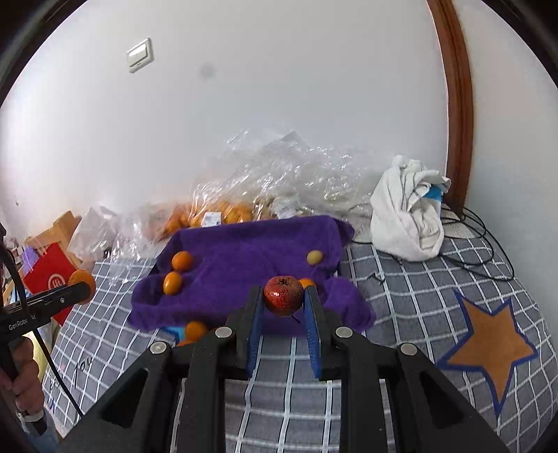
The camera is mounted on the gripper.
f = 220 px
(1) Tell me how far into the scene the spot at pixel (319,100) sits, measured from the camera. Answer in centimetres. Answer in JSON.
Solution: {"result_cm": 41.3}
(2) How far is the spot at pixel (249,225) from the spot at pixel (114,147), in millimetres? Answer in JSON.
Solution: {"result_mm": 548}
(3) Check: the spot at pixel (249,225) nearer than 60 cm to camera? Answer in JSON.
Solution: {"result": true}
